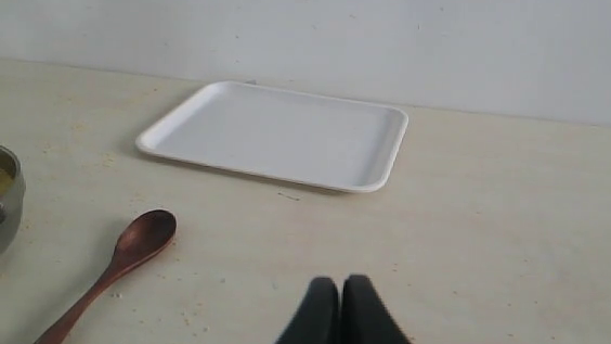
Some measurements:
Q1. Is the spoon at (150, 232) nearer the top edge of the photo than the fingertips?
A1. yes

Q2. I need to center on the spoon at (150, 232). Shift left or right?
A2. left

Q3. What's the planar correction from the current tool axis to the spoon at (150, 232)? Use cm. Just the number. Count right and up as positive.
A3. (-14.9, -12.0)

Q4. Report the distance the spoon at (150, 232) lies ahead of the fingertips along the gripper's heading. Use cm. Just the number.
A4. 27.8

